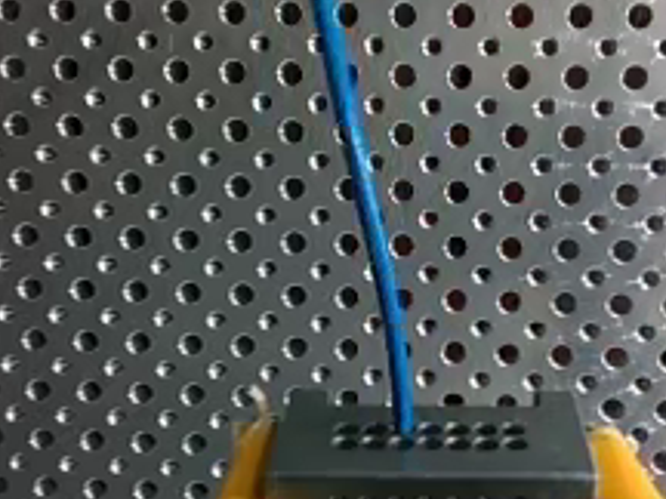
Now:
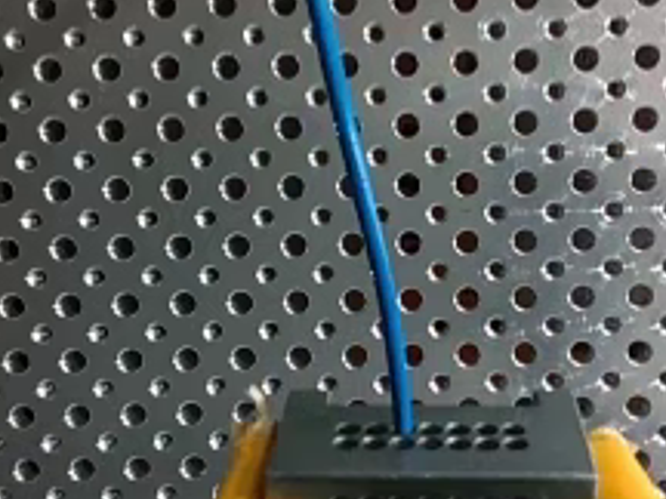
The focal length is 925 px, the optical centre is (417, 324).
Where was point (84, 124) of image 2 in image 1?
[155, 123]
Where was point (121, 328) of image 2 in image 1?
[183, 314]
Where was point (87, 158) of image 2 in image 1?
[156, 154]
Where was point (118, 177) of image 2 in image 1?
[185, 173]
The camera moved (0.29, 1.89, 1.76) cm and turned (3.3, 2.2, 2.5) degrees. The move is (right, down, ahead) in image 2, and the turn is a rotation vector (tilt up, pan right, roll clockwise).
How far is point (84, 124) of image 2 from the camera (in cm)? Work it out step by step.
In image 1: (155, 123)
Lens distortion: small
Without the rotation = (155, 123) rotated by (-3.3, -2.2, -2.5) degrees = (112, 188)
Shift in y = 188 − 124 = 64 px
Pixels from centre = 188 − 324 = -136 px
Depth = (focal length × move down − pixels from centre × move ahead) / shift = (925 × 1.89 − (-136) × 1.76) / 64 = (1748.25 − (-239.36)) / 64 = 1987.61 / 64 = 31.1 cm
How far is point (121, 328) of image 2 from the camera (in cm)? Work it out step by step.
In image 1: (183, 314)
Lens distortion: small
Without the rotation = (183, 314) rotated by (-3.3, -2.2, -2.5) degrees = (145, 379)
Shift in y = 379 − 328 = 51 px
Pixels from centre = 379 − 324 = 55 px
Depth = (focal length × move down − pixels from centre × move ahead) / shift = (925 × 1.89 − 55 × 1.76) / 51 = (1748.25 − 96.8) / 51 = 1651.45 / 51 = 32.4 cm
